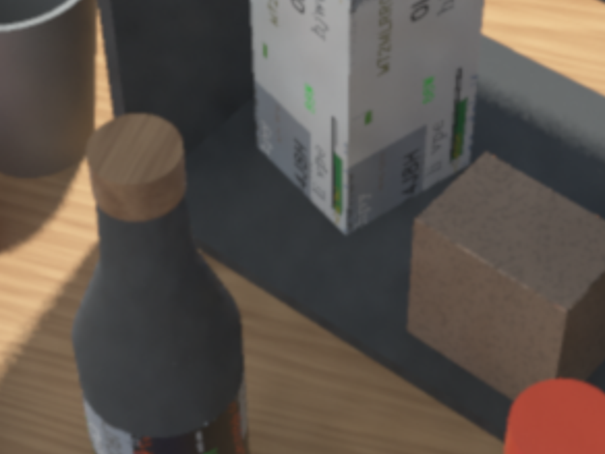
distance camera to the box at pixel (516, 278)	65.9 cm
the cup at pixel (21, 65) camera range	74.0 cm
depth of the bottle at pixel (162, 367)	55.4 cm
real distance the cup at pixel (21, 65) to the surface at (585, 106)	28.1 cm
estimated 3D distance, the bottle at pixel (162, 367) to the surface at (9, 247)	25.0 cm
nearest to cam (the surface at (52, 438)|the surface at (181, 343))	The surface at (181, 343)
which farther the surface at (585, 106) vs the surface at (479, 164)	The surface at (585, 106)
